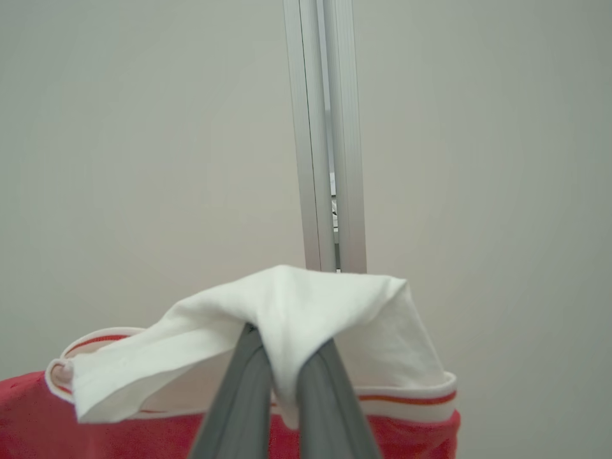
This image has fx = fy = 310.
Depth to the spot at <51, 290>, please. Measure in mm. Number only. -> 462
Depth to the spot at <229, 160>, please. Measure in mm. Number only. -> 388
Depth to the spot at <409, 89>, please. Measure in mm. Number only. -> 355
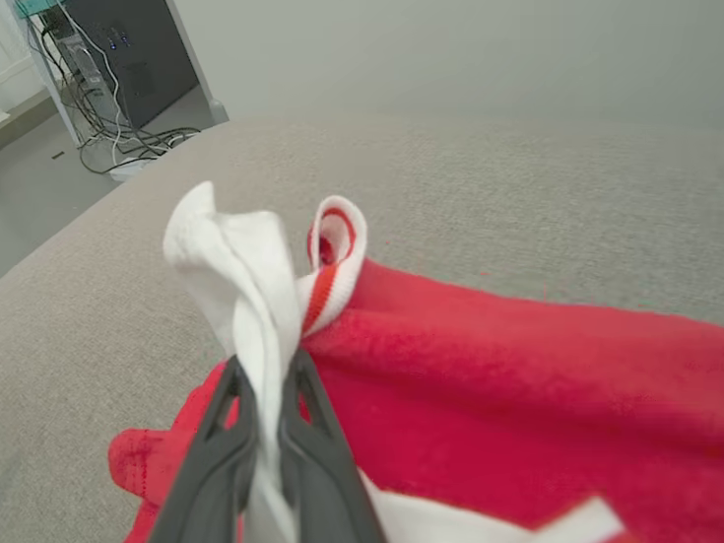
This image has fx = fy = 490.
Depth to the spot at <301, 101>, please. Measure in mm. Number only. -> 869
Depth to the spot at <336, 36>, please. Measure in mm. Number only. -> 753
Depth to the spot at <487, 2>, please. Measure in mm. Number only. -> 620
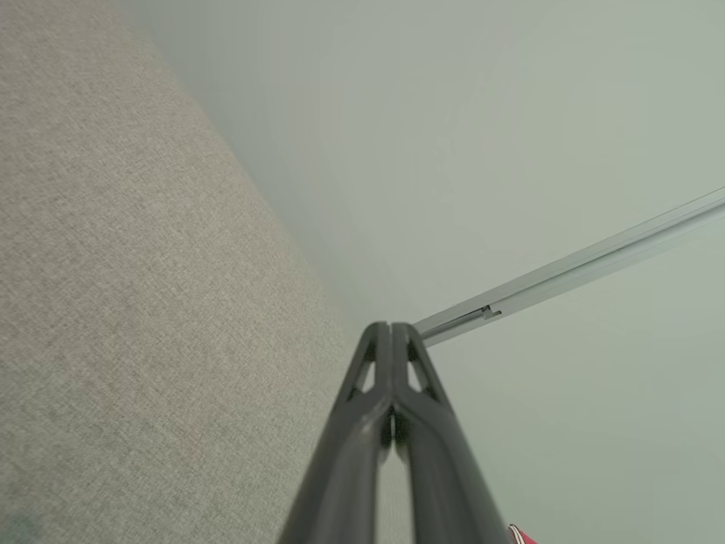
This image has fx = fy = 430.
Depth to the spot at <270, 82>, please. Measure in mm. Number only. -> 643
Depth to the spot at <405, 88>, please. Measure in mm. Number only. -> 620
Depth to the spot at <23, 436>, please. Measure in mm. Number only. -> 150
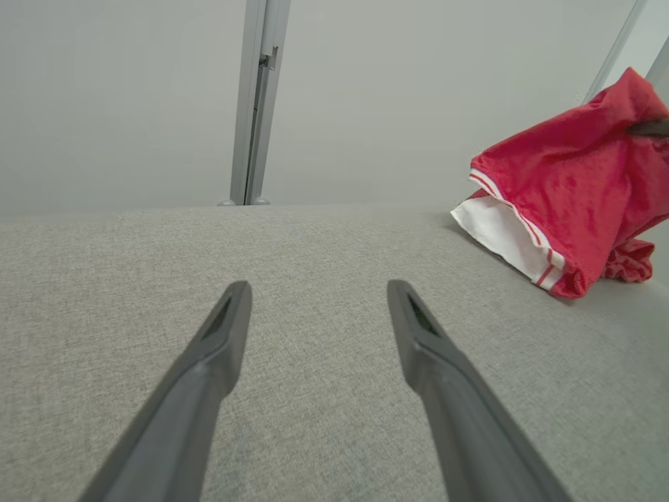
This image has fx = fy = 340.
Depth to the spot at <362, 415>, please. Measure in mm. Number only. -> 162
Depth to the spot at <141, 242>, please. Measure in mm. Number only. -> 244
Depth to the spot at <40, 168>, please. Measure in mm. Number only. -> 447
